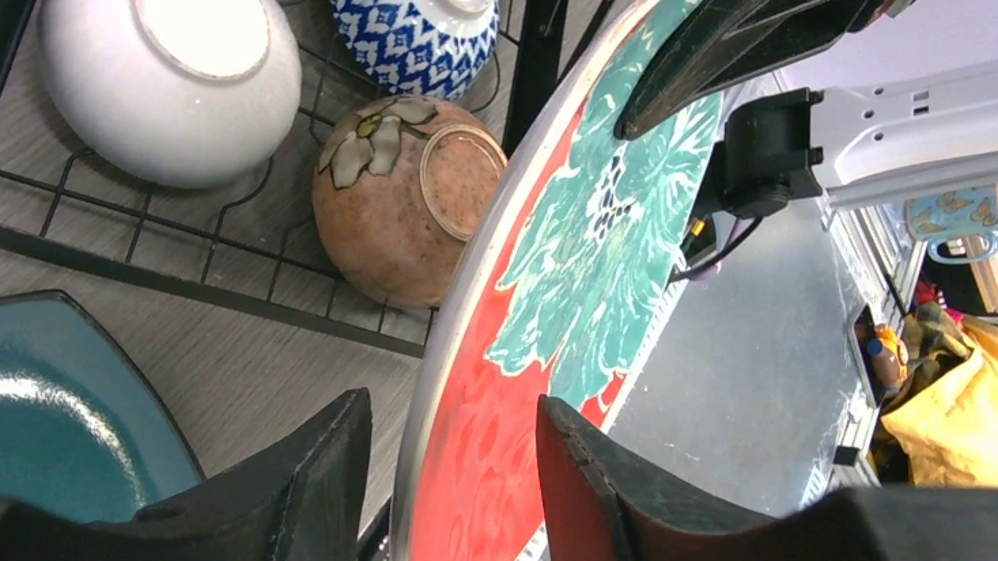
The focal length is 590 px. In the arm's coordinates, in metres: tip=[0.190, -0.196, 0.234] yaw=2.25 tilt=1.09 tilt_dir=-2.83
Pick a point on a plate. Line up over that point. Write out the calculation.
Plate: pixel (543, 332)
Spot straight below the gripper: (229, 394)
Offset right in the picture ≈ 0.058 m
Offset up in the picture ≈ 0.023 m
Picture right, in the arm's axes = (cos(yaw), sin(yaw)) = (cos(2.25), sin(2.25)) = (-0.628, 0.778)
Picture up, in the arm's axes = (-sin(yaw), cos(yaw)) = (-0.778, -0.628)
Move = offset right × picture right + offset up × picture up = 0.058 × (-0.628, 0.778) + 0.023 × (-0.778, -0.628) = (-0.054, 0.031) m
Goal = tip + move = (0.190, -0.196) + (-0.054, 0.031) = (0.136, -0.165) m
Distance to move = √((-0.054)² + 0.031²) = 0.062 m
Lined up before moving (within 0.02 m)? 0.062 ≥ 0.02, so no
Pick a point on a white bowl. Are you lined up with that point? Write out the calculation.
White bowl: pixel (170, 71)
Spot straight below the gripper: (229, 394)
Offset right in the picture ≈ -0.051 m
Offset up in the picture ≈ 0.134 m
Picture right, in the arm's axes = (cos(yaw), sin(yaw)) = (cos(2.25), sin(2.25)) = (-0.628, 0.778)
Picture up, in the arm's axes = (-sin(yaw), cos(yaw)) = (-0.778, -0.628)
Move = offset right × picture right + offset up × picture up = -0.051 × (-0.628, 0.778) + 0.134 × (-0.778, -0.628) = (-0.072, -0.124) m
Goal = tip + move = (0.190, -0.196) + (-0.072, -0.124) = (0.118, -0.320) m
Distance to move = √((-0.072)² + (-0.124)²) = 0.143 m
Lined up (within 0.02 m)? 0.143 ≥ 0.02, so no
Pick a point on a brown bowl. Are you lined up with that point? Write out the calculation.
Brown bowl: pixel (411, 166)
Spot straight below the gripper: (229, 394)
Offset right in the picture ≈ 0.065 m
Offset up in the picture ≈ 0.119 m
Picture right, in the arm's axes = (cos(yaw), sin(yaw)) = (cos(2.25), sin(2.25)) = (-0.628, 0.778)
Picture up, in the arm's axes = (-sin(yaw), cos(yaw)) = (-0.778, -0.628)
Move = offset right × picture right + offset up × picture up = 0.065 × (-0.628, 0.778) + 0.119 × (-0.778, -0.628) = (-0.133, -0.024) m
Goal = tip + move = (0.190, -0.196) + (-0.133, -0.024) = (0.057, -0.220) m
Distance to move = √((-0.133)² + (-0.024)²) = 0.135 m
Lined up (within 0.02 m)? 0.135 ≥ 0.02, so no
